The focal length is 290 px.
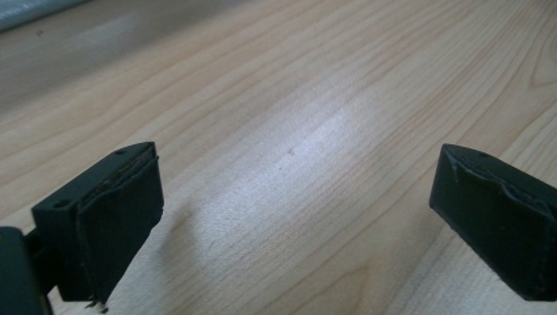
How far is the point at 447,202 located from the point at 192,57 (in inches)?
5.28

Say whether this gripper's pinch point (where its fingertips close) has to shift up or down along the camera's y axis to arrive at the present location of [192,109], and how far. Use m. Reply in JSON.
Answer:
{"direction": "up", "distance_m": 0.025}

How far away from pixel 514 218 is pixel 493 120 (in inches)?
3.96

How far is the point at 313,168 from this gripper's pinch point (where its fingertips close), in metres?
0.01

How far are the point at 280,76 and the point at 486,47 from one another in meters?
0.13

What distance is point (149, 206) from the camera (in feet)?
0.27

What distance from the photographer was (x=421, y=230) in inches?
4.49

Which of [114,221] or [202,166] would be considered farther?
[202,166]

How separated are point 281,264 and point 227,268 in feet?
0.07

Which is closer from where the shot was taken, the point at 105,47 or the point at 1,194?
the point at 1,194

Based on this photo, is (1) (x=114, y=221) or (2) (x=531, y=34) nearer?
(1) (x=114, y=221)

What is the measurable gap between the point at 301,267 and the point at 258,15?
0.466ft

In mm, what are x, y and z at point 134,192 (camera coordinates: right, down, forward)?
(-38, 9, 76)

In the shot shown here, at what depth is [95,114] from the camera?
130 mm

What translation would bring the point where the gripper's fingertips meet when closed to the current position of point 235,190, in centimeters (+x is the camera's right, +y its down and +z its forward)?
(-2.7, 1.2, 0.6)

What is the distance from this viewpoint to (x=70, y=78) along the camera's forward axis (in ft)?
0.46

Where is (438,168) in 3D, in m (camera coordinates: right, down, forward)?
(0.049, 0.003, 0.087)

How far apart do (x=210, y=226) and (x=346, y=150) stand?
6.7 cm

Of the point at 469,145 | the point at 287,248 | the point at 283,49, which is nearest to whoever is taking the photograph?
the point at 287,248

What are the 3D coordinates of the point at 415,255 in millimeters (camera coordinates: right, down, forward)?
(53, 38, 109)

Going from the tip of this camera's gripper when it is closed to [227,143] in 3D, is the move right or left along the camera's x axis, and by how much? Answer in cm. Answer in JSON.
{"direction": "left", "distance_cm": 3.2}

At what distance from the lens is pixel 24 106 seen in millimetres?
130

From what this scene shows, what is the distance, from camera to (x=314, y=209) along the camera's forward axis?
11.6cm

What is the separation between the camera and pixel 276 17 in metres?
0.17

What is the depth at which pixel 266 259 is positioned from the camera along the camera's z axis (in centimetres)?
10.6

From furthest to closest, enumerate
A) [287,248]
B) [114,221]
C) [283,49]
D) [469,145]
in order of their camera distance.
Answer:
[283,49] > [469,145] > [287,248] > [114,221]

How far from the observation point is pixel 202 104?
0.14 metres
